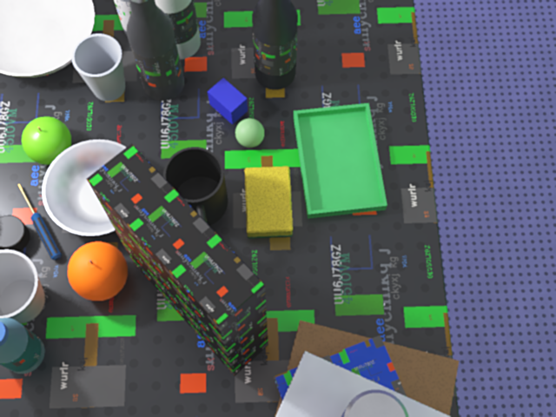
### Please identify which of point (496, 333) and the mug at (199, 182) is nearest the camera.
the mug at (199, 182)

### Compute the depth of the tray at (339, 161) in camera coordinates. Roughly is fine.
approx. 111 cm

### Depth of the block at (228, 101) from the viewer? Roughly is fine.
approx. 111 cm

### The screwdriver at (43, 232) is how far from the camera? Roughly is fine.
approx. 106 cm

